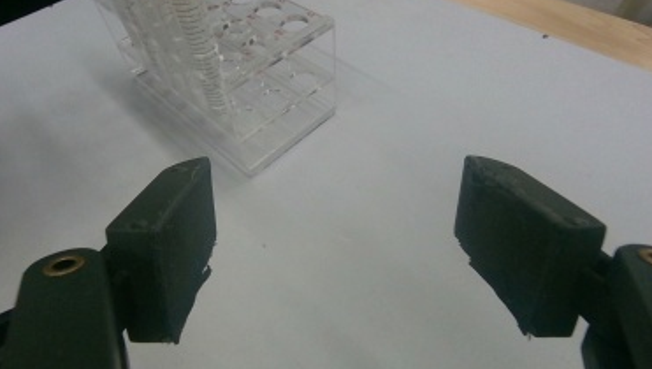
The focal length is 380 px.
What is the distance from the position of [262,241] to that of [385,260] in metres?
0.069

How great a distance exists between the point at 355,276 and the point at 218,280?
0.073m

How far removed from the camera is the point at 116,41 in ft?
0.904

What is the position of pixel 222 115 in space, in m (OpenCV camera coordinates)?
(-0.056, -0.038, 0.204)

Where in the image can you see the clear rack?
(289, 90)

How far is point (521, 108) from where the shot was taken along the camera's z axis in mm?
271

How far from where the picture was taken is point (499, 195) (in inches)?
3.37

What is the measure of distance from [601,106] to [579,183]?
7.7 centimetres

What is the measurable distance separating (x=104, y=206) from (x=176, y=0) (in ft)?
0.432

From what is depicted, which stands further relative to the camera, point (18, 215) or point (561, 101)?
point (561, 101)

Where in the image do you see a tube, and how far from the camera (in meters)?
(192, 36), 0.195 meters

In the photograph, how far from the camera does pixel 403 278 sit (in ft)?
0.657

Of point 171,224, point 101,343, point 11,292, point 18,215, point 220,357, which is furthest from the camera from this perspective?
point 18,215

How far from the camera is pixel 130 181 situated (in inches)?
9.54

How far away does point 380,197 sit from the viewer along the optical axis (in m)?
0.231

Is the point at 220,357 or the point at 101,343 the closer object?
the point at 101,343

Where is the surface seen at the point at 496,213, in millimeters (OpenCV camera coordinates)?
(38, 7, 87)

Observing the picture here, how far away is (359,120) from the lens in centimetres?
27.0

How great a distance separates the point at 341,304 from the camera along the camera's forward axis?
193 millimetres
